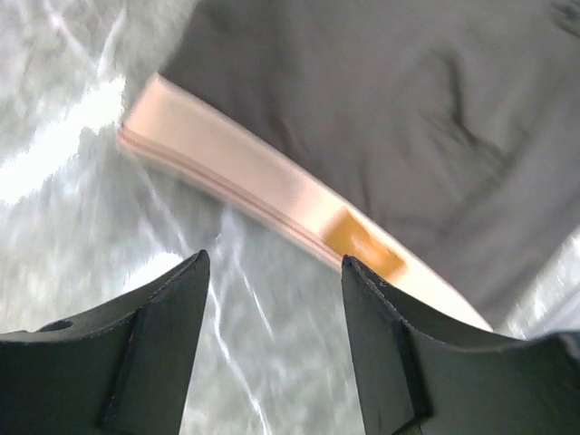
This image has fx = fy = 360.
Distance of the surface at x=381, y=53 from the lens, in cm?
approx. 19.4 centimetres
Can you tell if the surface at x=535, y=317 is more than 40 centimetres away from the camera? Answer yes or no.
no
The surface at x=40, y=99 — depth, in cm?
approx. 15.1 centimetres
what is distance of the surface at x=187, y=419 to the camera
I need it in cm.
approx. 22.6 centimetres
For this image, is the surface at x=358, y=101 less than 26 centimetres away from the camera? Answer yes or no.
yes
